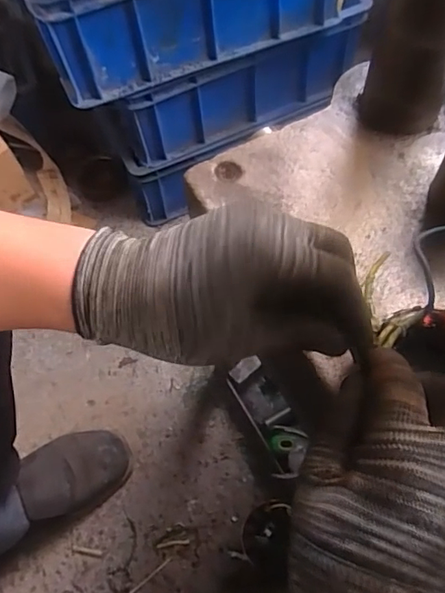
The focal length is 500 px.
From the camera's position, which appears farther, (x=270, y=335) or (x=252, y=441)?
(x=252, y=441)

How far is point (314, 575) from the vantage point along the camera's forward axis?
21.8cm

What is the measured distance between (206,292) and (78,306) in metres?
0.069

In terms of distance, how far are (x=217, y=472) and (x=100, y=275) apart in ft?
1.749

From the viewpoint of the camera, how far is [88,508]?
70.0cm

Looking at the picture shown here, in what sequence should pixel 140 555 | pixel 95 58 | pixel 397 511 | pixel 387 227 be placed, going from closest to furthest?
1. pixel 397 511
2. pixel 387 227
3. pixel 95 58
4. pixel 140 555

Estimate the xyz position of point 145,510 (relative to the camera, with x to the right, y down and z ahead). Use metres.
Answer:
(-0.105, 0.297, 0.699)

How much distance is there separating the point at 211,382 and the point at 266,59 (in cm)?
48.0

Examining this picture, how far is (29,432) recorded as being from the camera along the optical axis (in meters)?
0.763

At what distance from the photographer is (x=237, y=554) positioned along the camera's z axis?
2.168 ft

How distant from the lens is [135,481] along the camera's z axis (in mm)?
716

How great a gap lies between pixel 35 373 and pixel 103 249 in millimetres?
599

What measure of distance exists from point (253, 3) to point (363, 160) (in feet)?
1.214

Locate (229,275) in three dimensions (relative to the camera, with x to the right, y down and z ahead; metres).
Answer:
(0.004, -0.010, 0.233)

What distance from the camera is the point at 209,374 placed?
0.775 meters

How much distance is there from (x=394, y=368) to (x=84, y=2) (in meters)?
0.517

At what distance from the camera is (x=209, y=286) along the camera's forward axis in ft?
0.774

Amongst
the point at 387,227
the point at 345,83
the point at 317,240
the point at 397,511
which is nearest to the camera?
the point at 397,511

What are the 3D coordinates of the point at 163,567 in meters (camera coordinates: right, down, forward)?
(-0.077, 0.359, 0.666)

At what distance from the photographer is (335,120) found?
412mm

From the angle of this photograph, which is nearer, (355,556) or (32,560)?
(355,556)

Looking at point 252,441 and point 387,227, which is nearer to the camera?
point 387,227

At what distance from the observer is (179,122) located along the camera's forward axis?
764 millimetres
